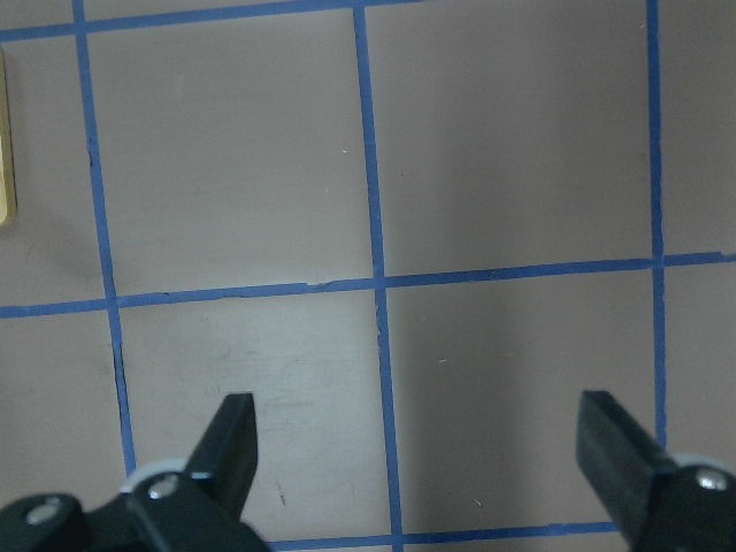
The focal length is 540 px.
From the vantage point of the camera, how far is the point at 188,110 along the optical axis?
18.14 inches

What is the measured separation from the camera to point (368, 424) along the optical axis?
48.4 cm

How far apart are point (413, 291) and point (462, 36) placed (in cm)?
21.8

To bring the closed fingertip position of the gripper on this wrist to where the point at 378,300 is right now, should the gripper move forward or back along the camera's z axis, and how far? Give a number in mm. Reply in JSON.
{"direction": "forward", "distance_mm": 313}

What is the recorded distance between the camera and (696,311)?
0.464 meters

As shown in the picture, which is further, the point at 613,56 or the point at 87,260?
the point at 87,260

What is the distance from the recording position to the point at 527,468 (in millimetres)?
483

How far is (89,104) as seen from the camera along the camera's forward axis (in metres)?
0.462

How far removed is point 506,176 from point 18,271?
43.9 cm

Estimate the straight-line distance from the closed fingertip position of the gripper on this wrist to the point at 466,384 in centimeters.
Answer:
33.0

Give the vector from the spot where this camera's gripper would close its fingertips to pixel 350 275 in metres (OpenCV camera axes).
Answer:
(-0.035, -0.038, 0.311)

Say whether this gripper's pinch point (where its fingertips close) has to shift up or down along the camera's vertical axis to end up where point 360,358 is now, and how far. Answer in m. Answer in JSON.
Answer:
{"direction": "down", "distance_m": 0.036}

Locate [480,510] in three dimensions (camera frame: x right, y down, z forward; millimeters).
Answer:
(93, 215, 489)

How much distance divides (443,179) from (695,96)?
0.219 meters

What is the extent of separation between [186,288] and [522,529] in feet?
1.225

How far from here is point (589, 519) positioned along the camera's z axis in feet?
1.597

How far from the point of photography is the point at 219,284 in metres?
0.475

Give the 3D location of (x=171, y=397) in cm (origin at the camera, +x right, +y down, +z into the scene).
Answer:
(-18.6, 11.2, 48.7)

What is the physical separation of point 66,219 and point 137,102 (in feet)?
0.396

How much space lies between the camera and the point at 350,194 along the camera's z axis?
18.25 inches

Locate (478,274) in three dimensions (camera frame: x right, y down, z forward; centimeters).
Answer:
(8.8, 0.0, 46.7)

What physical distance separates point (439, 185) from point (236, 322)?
0.215 meters

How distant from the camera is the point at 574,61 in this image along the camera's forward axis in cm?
44.7
